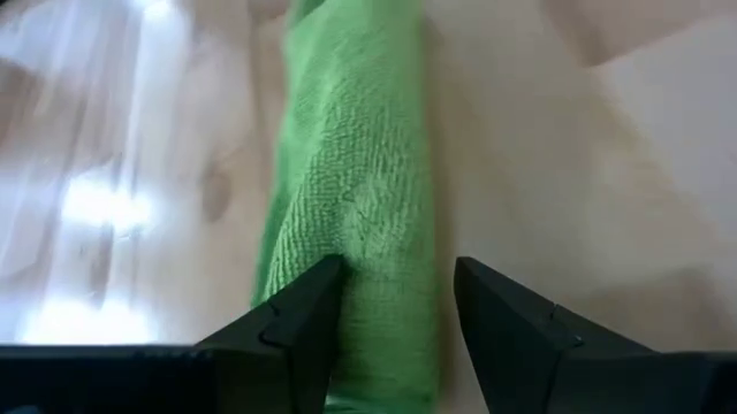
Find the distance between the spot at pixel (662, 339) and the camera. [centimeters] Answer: ~9.2cm
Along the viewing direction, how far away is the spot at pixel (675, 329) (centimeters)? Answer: ~9.2cm
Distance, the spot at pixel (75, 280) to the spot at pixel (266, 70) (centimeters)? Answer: ~14.4cm
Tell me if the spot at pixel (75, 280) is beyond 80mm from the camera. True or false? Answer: true
